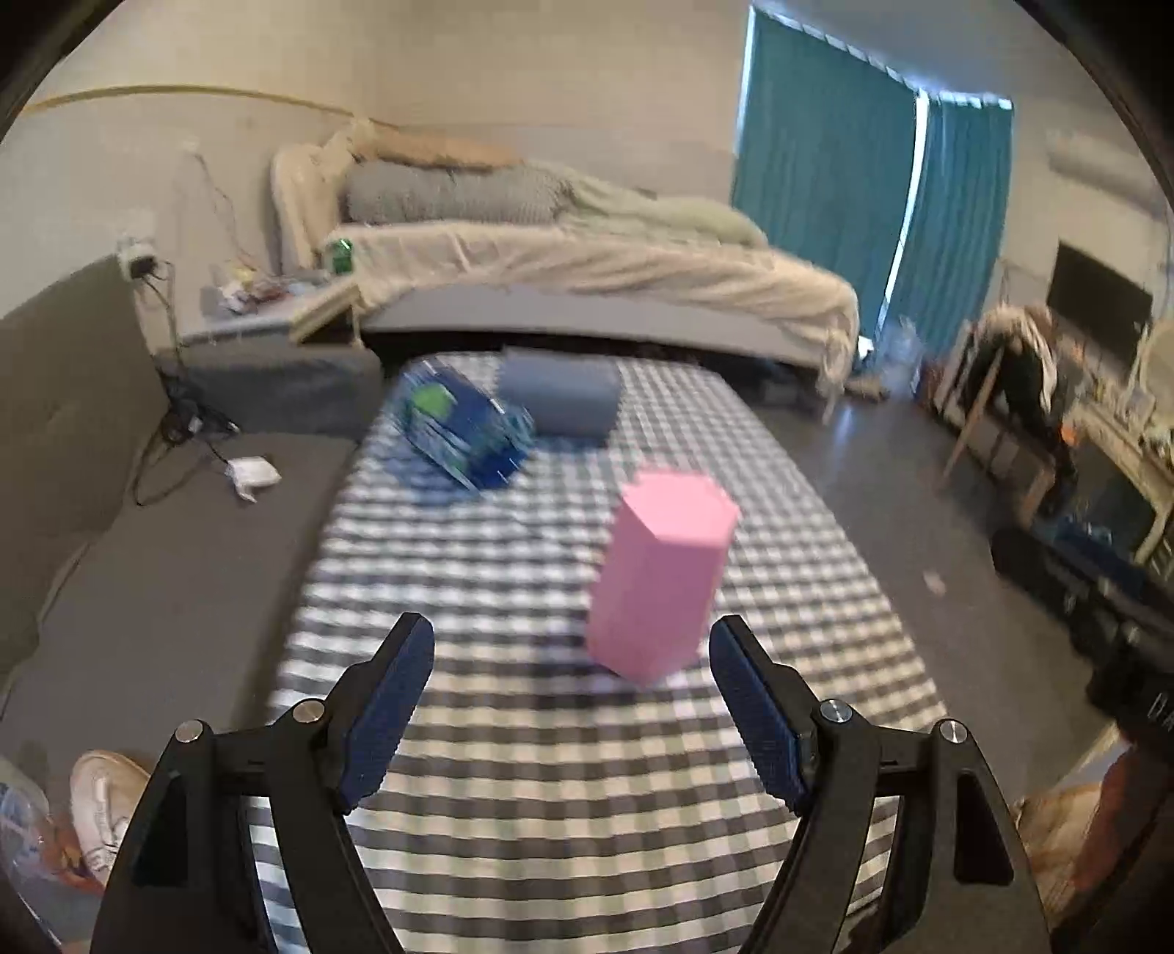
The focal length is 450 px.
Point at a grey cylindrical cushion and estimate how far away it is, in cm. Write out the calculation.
Location: (561, 401)
Edge pixels: (498, 391), (620, 402)
Apparent span = sqrt((620 - 498)**2 + (402 - 391)**2) = 122 px
Real span ~ 10.0 cm
Distance = focal length * real span / apparent span = 450 * 10.0 / 122 = 36.9 cm
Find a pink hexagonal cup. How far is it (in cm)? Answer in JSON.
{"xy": [660, 577], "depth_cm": 18.0}
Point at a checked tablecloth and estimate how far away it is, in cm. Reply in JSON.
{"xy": [513, 588], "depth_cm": 26.3}
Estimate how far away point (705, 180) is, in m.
2.266
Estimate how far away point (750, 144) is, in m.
2.094
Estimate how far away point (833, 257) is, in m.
2.562
